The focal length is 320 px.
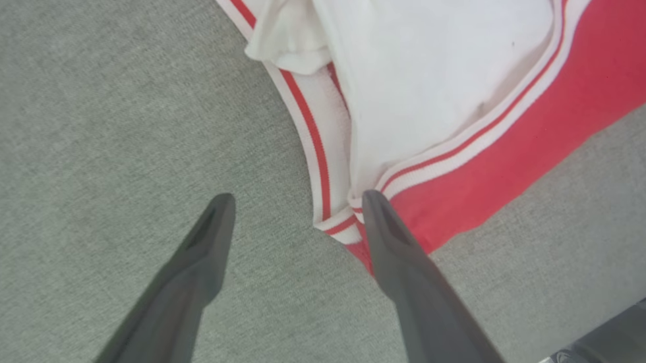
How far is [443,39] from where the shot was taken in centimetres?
13.0

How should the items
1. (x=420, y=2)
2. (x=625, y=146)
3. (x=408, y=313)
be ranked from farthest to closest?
(x=625, y=146) → (x=420, y=2) → (x=408, y=313)

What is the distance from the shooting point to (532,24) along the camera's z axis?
0.137 m

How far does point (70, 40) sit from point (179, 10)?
4.9cm

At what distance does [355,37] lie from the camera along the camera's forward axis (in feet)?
0.401

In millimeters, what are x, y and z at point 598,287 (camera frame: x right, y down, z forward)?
(160, 62, 185)

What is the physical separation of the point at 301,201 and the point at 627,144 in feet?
0.546

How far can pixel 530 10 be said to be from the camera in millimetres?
135

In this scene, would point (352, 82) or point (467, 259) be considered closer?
point (352, 82)

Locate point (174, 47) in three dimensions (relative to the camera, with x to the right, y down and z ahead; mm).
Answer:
(-63, -57, 134)

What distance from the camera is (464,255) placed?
16.6 centimetres

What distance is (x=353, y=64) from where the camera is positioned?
125 mm

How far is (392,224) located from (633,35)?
15.3 cm

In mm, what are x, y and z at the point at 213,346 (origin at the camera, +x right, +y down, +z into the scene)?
(-56, 85, 164)

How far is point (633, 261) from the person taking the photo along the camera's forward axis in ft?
0.598

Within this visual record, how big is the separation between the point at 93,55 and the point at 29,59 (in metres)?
0.029

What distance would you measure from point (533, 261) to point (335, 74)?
0.472 feet

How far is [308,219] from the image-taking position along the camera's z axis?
0.500 feet

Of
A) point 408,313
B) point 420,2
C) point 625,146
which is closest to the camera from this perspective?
point 408,313

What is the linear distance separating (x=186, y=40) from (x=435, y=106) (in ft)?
0.357

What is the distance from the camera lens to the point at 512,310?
0.598ft

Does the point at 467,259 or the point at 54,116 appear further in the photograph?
the point at 467,259

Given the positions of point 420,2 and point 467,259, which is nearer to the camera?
point 420,2
